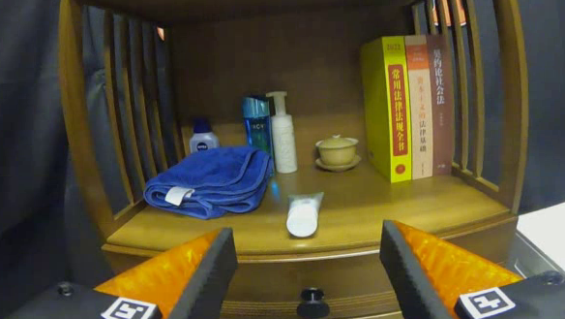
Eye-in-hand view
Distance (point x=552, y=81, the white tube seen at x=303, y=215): 41.5 in
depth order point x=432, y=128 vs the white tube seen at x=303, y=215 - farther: Point x=432, y=128
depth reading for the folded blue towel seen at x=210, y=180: 18.3 in
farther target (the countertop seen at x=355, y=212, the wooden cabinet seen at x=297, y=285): The countertop
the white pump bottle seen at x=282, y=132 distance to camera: 24.6 in
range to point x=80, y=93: 13.4 in
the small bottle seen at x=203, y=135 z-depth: 25.3 in
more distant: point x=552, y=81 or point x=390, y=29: Point x=552, y=81
